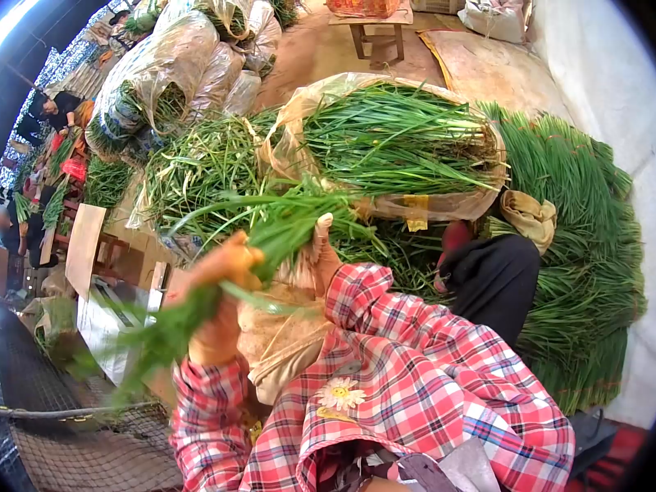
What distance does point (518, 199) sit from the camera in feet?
1.818

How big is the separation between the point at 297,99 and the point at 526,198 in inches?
27.30

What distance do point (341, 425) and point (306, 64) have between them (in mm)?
1502

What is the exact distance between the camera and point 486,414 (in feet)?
0.420

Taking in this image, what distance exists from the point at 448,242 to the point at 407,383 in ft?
1.920

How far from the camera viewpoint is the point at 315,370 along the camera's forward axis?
0.318 m

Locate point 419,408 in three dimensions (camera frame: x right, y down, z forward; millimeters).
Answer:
(83, 142, 178)

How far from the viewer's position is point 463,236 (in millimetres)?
723

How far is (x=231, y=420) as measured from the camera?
261 millimetres

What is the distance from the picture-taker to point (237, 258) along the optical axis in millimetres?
202

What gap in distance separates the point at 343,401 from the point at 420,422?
0.096 metres

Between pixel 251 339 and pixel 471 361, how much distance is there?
0.358m

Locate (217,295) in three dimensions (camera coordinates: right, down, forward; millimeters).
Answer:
(-93, 43, 197)

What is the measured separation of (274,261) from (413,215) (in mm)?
407

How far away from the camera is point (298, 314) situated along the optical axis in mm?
470

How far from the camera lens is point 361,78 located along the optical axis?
1.948 feet

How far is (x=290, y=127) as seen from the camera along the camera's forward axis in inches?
25.13

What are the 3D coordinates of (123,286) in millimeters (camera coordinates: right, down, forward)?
(-1204, 247, 1109)
